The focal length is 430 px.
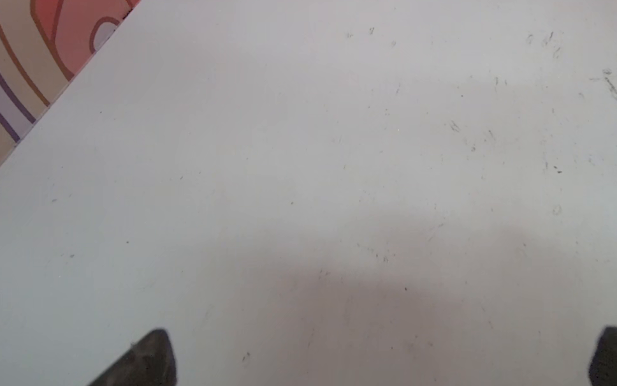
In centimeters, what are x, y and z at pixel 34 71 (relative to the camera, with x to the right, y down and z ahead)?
(-18.3, -8.1, 31.7)

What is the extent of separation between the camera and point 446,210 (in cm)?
18.5

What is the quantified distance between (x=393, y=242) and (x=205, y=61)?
15.7cm

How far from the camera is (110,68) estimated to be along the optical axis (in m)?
0.274

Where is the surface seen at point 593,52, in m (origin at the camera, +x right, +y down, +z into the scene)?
(0.158, -0.072, 0.207)

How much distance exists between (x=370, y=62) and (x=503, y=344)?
0.150m

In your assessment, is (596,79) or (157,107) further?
(157,107)

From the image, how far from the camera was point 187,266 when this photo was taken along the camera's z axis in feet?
0.655

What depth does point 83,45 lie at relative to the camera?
0.347 meters

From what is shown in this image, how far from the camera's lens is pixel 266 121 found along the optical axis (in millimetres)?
230

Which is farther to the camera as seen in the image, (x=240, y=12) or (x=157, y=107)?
(x=240, y=12)

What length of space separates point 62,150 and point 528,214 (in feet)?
0.766

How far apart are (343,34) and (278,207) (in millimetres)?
113

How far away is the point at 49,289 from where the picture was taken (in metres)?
0.208

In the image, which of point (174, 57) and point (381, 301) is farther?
point (174, 57)

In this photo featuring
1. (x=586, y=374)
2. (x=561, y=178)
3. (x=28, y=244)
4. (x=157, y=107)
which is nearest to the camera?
(x=586, y=374)

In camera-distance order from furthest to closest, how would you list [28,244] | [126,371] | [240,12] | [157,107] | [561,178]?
[240,12], [157,107], [28,244], [561,178], [126,371]

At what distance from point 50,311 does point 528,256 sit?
194mm

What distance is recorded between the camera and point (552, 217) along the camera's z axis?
0.173 meters

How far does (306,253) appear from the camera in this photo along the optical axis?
19.0cm

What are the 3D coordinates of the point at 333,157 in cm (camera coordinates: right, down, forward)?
(1.3, -1.7, 21.1)

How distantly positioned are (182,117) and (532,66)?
0.193 meters

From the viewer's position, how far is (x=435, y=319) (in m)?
0.166
